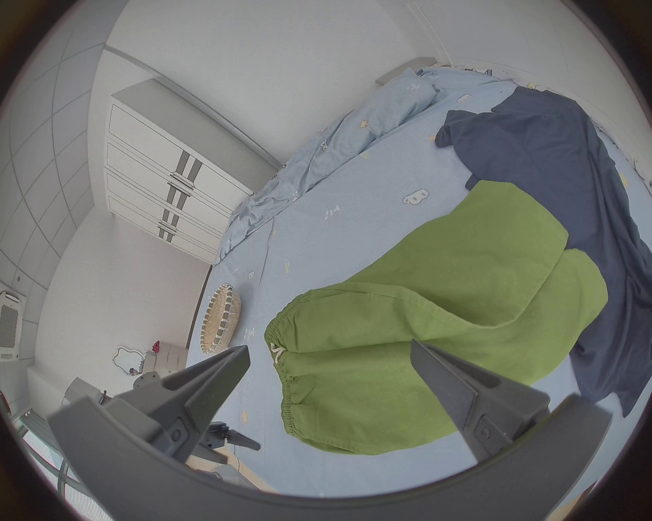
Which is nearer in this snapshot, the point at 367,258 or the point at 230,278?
the point at 367,258

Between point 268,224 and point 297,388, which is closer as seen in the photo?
point 297,388

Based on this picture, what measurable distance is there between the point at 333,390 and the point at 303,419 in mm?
76

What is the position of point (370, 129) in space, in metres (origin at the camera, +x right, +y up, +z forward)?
(0.148, 0.424, 0.476)

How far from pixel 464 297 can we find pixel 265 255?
2.034 ft

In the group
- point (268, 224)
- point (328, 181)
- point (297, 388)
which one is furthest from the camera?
point (268, 224)

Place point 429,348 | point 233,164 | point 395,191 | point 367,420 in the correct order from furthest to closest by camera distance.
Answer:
point 233,164 > point 395,191 > point 367,420 > point 429,348

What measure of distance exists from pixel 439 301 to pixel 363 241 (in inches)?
8.02

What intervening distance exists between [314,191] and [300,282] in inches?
13.66

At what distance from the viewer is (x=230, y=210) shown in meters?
1.459

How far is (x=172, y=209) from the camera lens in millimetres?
1381

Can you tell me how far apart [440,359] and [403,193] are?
13.72 inches

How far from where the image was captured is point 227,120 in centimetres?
117.2

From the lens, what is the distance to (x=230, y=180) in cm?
119.8

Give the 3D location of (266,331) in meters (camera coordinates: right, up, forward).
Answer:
(-0.121, -0.146, 0.340)

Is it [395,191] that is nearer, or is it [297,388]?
[297,388]

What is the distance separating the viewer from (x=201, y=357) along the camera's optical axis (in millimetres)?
703

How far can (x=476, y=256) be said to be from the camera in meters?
0.165

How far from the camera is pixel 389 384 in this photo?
0.647ft

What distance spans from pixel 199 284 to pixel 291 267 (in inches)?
128.29

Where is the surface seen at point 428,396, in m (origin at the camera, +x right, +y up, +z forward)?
(0.125, -0.164, 0.161)

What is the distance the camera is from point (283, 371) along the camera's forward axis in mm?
312

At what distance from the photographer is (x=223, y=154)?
1154mm
